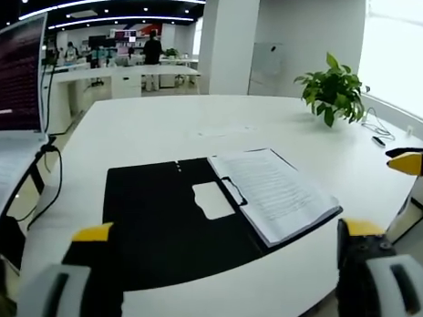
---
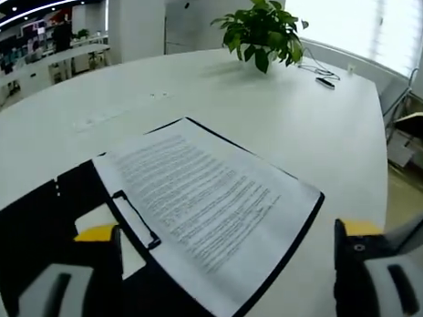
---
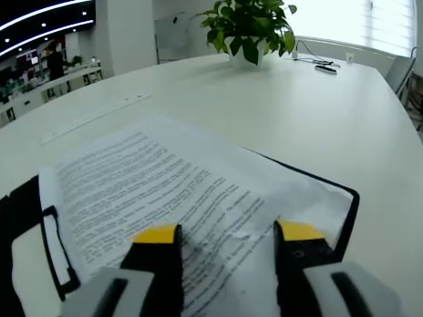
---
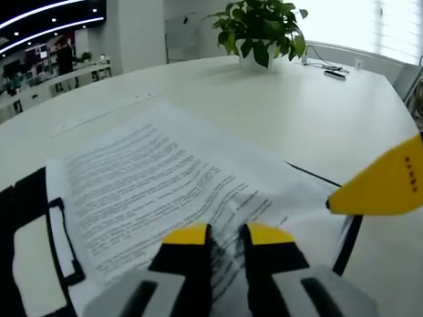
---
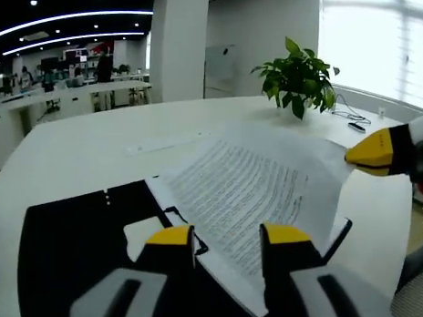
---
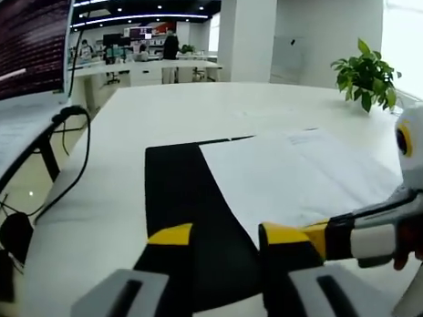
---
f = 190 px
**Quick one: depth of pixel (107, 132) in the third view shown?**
28.7 centimeters, roughly.

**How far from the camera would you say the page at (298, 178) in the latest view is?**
Roughly 30.0 centimeters from the viewpoint.

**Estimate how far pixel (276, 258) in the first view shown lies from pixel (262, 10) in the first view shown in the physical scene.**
About 441.6 centimeters, straight-line.

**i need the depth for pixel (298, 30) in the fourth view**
About 54.2 centimeters.

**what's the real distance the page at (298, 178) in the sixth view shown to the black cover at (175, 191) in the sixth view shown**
I'd say 20.0 centimeters.

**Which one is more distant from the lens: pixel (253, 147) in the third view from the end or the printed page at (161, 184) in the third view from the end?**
Probably pixel (253, 147) in the third view from the end.

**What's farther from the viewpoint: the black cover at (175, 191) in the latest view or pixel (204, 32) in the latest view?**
Pixel (204, 32) in the latest view lies farther out.

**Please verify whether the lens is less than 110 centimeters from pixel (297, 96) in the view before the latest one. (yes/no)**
yes

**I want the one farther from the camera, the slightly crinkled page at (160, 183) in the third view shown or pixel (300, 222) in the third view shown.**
The slightly crinkled page at (160, 183) in the third view shown, I'd say.

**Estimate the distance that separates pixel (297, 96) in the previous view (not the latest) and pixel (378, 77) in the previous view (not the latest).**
Somewhere around 177.6 centimeters.

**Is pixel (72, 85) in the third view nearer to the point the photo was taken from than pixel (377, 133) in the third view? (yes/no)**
no

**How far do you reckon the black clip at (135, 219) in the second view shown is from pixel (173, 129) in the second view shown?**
19.9 centimeters or so.

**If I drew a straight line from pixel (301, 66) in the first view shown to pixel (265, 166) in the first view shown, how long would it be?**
~283.8 centimeters

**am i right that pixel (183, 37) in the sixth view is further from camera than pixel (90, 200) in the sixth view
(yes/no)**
yes

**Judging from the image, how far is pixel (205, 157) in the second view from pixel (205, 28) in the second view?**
About 297.9 centimeters.

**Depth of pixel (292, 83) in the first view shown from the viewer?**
About 281.1 centimeters from the camera.

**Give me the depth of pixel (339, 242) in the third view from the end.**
Pixel (339, 242) in the third view from the end sits about 10.0 centimeters away.

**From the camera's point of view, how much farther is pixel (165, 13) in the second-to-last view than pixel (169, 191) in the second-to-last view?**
178.7 centimeters farther.

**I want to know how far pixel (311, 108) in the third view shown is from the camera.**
Roughly 31.0 centimeters from the viewpoint.

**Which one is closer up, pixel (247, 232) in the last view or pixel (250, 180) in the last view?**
Pixel (247, 232) in the last view is nearer.

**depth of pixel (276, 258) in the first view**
Depth: 27.6 centimeters.

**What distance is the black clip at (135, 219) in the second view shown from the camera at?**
Its depth is about 21.2 centimeters.

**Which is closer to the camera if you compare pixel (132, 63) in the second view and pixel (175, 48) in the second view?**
It's pixel (132, 63) in the second view.

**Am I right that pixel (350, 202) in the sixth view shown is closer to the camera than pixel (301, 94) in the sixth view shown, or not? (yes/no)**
yes

